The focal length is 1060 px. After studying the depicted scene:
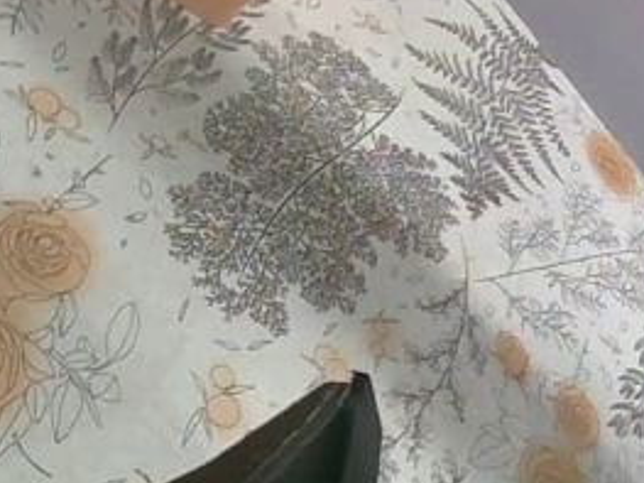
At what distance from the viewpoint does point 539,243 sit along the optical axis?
0.471m

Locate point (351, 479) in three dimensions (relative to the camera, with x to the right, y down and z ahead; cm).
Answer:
(0.4, 2.9, 13.1)

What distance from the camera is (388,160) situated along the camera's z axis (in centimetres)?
43.3

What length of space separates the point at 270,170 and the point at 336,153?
0.120 ft

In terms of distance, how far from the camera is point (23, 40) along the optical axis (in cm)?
35.2

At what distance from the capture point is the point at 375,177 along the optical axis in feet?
1.391

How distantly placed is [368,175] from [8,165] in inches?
5.57

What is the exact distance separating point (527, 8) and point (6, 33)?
14.21 inches

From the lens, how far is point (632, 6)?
60.3cm

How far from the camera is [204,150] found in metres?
0.375

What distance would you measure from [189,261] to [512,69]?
0.817 feet

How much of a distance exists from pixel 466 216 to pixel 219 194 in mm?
122

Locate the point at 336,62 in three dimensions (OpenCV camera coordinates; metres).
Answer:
(0.008, -0.073, 0.444)

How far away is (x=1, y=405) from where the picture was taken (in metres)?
0.288

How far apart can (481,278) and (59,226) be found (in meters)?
0.176

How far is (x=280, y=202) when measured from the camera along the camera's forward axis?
383 millimetres

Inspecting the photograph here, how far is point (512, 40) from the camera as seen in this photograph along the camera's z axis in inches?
21.59

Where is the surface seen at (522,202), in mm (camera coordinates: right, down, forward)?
(93, -18, 480)
